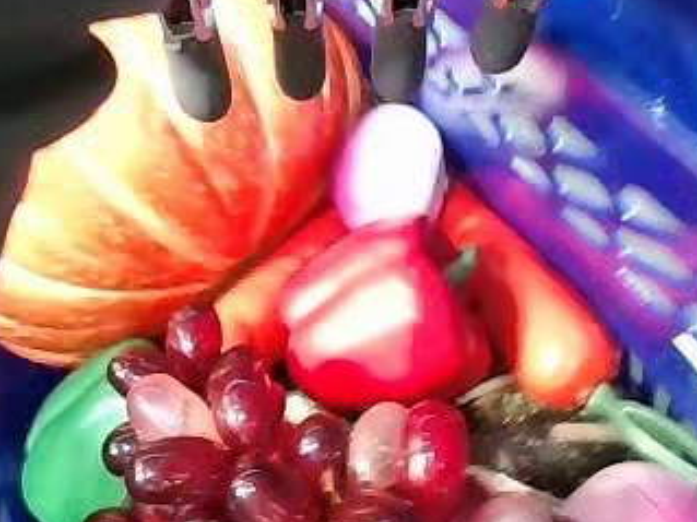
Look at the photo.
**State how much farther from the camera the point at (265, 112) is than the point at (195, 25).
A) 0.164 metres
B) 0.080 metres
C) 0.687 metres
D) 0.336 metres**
A

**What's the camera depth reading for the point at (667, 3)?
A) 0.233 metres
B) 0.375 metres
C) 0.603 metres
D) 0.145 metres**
D

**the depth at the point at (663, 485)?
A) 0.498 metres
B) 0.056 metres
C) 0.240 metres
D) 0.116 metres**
C

